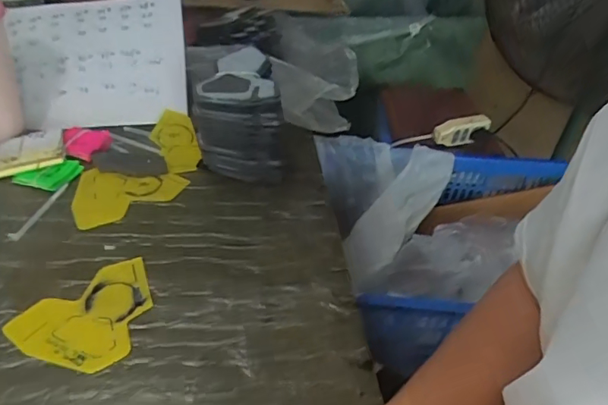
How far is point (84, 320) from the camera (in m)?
0.460
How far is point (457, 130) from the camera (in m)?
1.074
